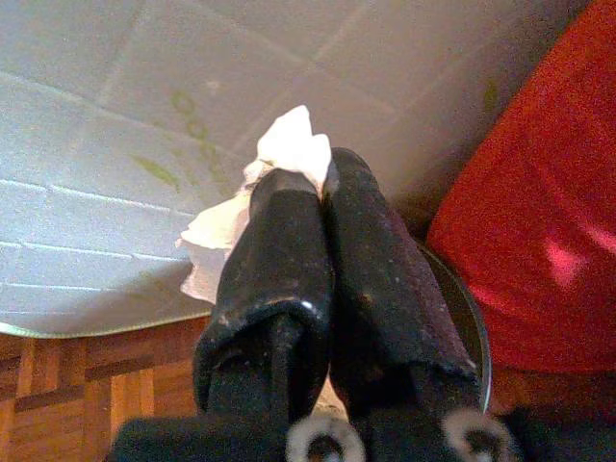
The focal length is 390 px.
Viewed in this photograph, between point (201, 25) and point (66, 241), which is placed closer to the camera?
point (201, 25)

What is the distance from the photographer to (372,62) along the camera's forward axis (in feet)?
0.868

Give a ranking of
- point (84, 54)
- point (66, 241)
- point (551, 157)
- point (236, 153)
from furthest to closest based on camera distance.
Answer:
1. point (66, 241)
2. point (236, 153)
3. point (551, 157)
4. point (84, 54)

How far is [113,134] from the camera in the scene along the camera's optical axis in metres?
0.271

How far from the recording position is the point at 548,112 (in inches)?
9.74

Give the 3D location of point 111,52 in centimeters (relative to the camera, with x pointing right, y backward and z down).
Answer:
(-11.0, -21.7, -10.0)

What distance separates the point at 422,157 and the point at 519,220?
116 mm

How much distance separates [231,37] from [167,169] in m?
0.133

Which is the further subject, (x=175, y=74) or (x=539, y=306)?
(x=539, y=306)

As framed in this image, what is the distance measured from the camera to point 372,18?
0.234 metres

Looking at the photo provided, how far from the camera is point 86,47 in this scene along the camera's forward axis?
21.1cm

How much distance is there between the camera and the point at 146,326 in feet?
2.264

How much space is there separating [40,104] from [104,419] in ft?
1.913

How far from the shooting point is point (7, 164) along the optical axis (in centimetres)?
27.4

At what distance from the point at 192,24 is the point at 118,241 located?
26.2cm

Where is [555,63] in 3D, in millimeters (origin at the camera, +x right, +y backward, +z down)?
(158, -239, -105)

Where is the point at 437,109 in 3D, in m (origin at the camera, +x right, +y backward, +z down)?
(0.113, -0.326, -0.102)

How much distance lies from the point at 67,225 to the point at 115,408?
0.424 m

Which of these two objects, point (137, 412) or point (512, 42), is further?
point (137, 412)

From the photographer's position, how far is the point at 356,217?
0.066 meters

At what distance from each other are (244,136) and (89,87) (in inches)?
4.31

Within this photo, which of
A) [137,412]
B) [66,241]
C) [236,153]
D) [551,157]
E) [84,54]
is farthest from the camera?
[137,412]

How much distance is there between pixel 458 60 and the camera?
0.924 feet
